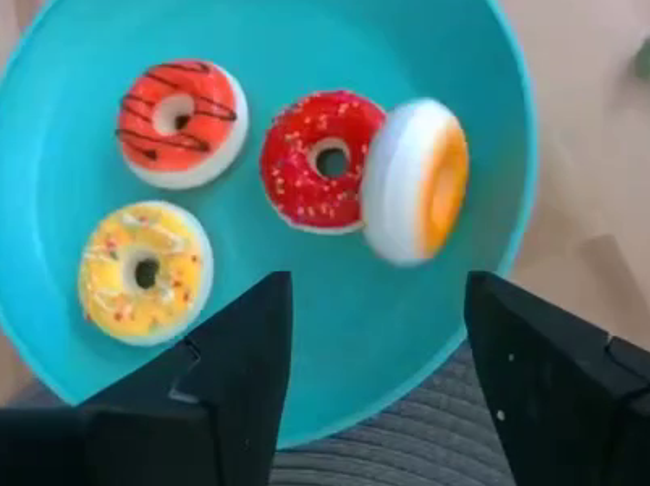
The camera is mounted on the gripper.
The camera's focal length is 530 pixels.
Which is it in the photo: is the red donut at (x=317, y=160) to the left or to the right of the teal plate at (x=52, y=20)?
Right

Would a person carrying the yellow donut at (x=143, y=272) over to the red donut at (x=317, y=160) have to move it toward the right or the left side of the photo?
Right

vertically in the picture, does the red donut at (x=317, y=160) go down or up to reach the teal plate at (x=52, y=20)?
Up

To get to the red donut at (x=317, y=160), what vertical direction in the photo does the yellow donut at (x=143, y=272) need to move in?
Up

